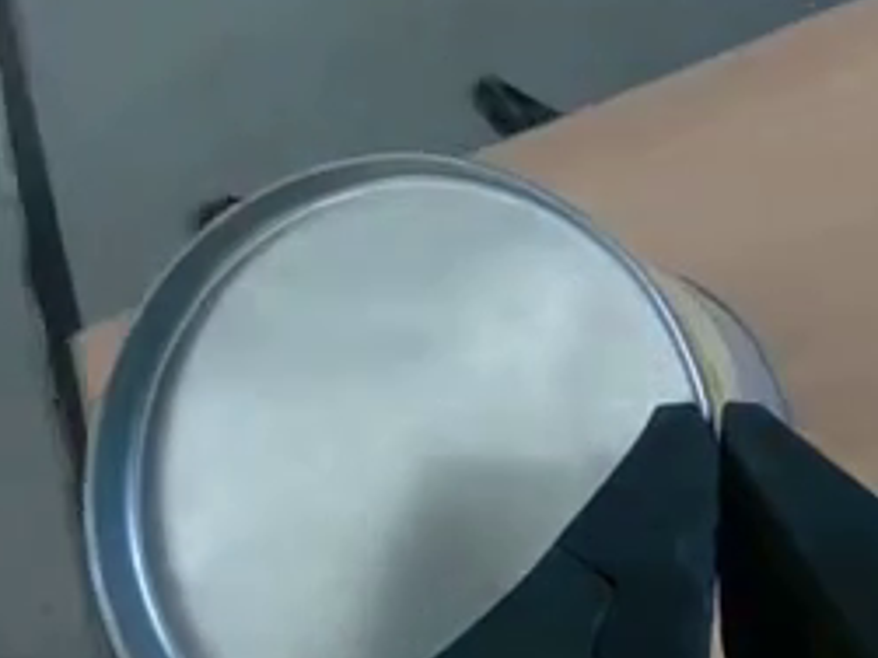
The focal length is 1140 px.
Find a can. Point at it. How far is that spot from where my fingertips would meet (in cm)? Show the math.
Where the fingertips would meet: at (705, 453), depth ≈ 11.0 cm
Can: at (407, 351), depth ≈ 12.7 cm
Forward = object depth - fingertip depth = 12.7 - 11.0 = 1.7 cm
Right of the fingertips ≈ -3.2 cm
Down from the fingertips ≈ -0.8 cm
Straight-line distance = √(forward² + right² + down²) = √(1.7² + (-3.2)² + (-0.8)²) = 3.7 cm
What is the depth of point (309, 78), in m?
1.413
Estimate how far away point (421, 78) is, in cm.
136.4
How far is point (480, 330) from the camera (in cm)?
12.5
